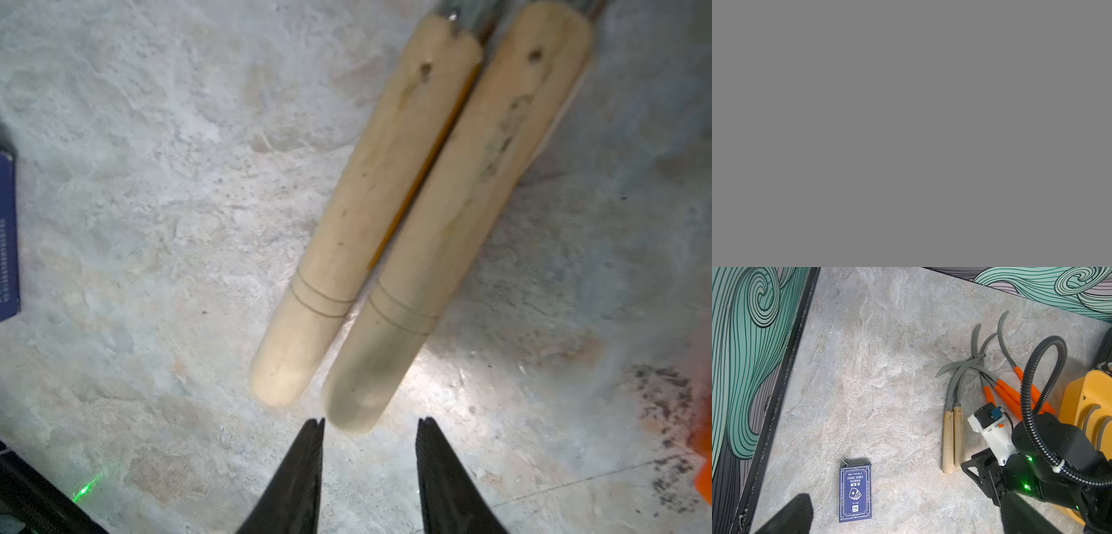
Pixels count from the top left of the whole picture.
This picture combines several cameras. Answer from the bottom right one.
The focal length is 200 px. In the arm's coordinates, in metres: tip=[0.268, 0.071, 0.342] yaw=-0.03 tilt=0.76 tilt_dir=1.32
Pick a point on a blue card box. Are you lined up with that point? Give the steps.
Blue card box: at (855, 494)
Spot straight below the gripper: (874, 458)
Gap right in the image ≈ -0.035 m
Gap up in the image ≈ -0.059 m
Image right, in the arm's axes = (cos(yaw), sin(yaw)) = (cos(-0.03), sin(-0.03)) = (1.000, -0.030)
Image up, in the arm's axes = (-sin(yaw), cos(yaw)) = (0.030, 1.000)
Move = gap right × image right + gap up × image up = -0.035 × (1.000, -0.030) + (-0.059) × (0.030, 1.000) = (-0.037, -0.058) m
Target = tip + move = (0.268, 0.071) + (-0.037, -0.058) = (0.231, 0.013) m
Length of the move = √((-0.037)² + (-0.058)²) = 0.069 m
Lined up (within 0.02 m)? 0.069 ≥ 0.02, so no
